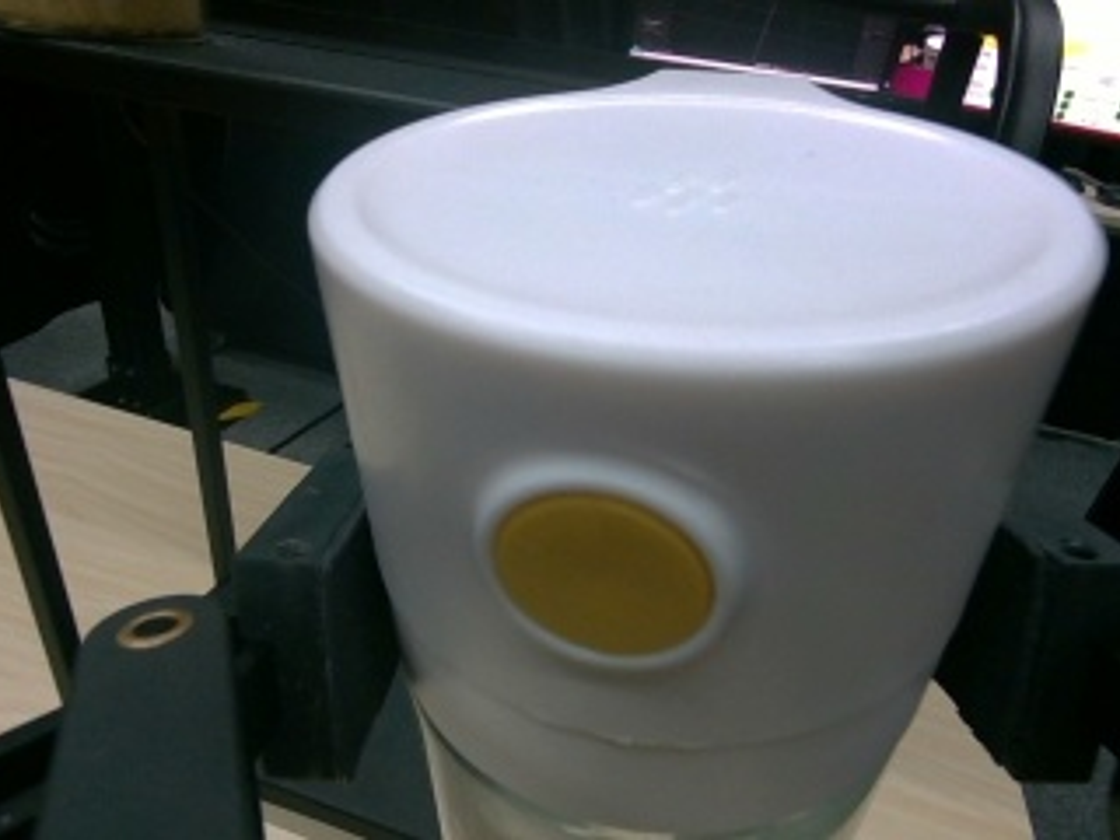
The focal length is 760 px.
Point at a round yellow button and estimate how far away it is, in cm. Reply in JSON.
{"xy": [603, 568], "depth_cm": 5.2}
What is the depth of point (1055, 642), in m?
0.07
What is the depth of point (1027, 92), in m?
0.17
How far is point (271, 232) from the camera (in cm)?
168.4
